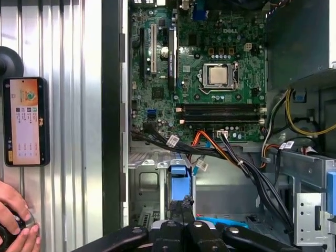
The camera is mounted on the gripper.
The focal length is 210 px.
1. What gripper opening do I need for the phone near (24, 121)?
Close to 8.2 cm.
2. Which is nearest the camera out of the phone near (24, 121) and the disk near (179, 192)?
Should be the disk.
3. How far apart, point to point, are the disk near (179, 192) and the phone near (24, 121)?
About 32.6 cm.
